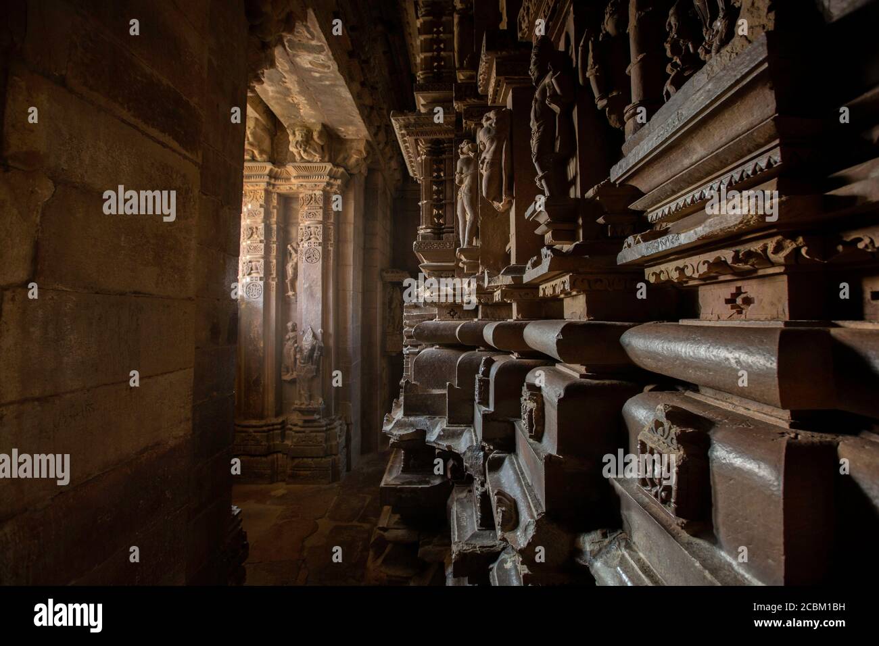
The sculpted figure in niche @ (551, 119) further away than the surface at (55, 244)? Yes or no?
yes
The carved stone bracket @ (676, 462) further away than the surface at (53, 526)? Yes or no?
no
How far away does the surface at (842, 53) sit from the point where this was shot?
1.01 m.
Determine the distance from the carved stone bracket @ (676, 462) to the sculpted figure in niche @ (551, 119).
Around 1.85 m.
